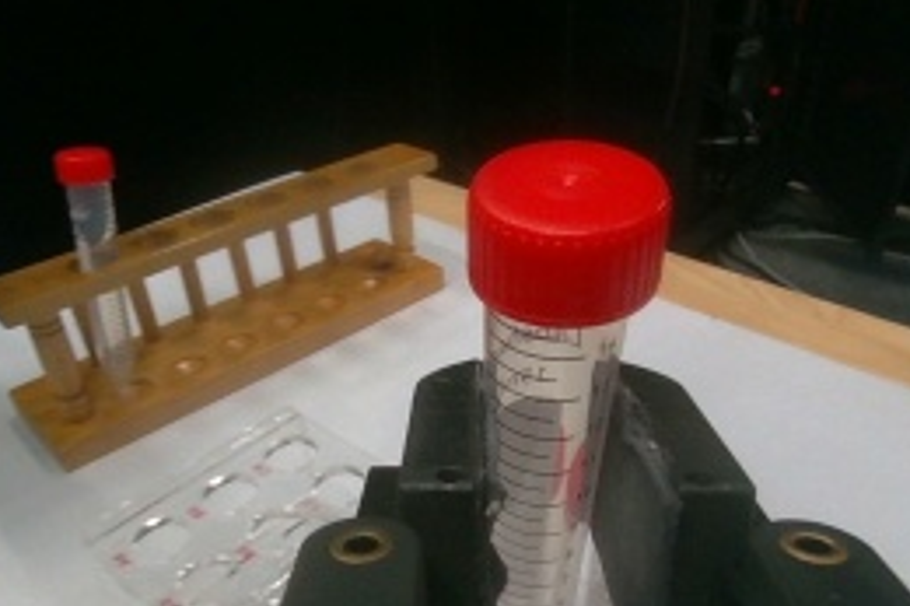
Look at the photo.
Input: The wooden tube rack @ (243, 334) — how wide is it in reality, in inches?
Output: Close to 3 inches.
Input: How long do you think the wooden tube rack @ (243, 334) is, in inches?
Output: I'd say 9 inches.
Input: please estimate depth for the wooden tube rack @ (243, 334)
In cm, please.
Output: Depth: 42 centimetres.
